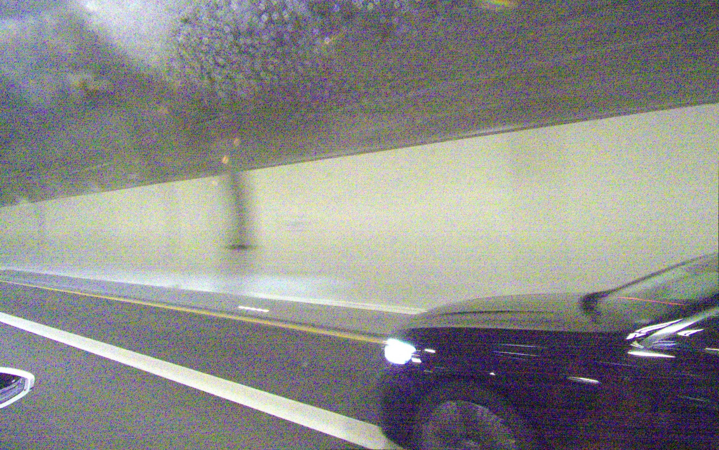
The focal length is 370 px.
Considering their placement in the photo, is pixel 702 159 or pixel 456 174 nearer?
pixel 702 159

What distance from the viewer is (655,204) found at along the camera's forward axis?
16.7ft

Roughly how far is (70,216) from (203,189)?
875cm

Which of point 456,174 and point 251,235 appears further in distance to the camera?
point 251,235

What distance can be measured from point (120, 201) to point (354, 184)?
9539 millimetres

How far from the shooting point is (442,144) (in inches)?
252

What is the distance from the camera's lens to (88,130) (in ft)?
37.8

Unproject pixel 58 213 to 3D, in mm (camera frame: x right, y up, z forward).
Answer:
(-12602, 718, 15373)

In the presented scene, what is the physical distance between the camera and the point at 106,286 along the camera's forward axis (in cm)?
1086

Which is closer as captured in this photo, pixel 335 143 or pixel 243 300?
pixel 335 143

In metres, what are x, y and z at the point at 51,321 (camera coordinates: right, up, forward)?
(-5.58, -1.56, 6.63)

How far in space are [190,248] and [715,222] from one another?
11.2 meters

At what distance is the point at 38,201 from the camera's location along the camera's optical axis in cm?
1618

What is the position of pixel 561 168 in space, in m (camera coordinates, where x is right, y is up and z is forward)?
(3.08, 0.93, 5.62)

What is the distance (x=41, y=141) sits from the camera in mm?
13384

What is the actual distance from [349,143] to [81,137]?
9.99 meters

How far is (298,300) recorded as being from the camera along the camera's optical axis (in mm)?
8121

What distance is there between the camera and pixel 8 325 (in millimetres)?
6305

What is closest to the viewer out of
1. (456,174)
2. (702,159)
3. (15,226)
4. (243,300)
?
(702,159)

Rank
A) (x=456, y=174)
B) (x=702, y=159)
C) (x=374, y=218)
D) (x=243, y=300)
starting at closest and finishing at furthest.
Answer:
(x=702, y=159), (x=456, y=174), (x=374, y=218), (x=243, y=300)

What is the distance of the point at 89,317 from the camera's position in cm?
703

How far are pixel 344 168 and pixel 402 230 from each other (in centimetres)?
175

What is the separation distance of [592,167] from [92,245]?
52.4 feet
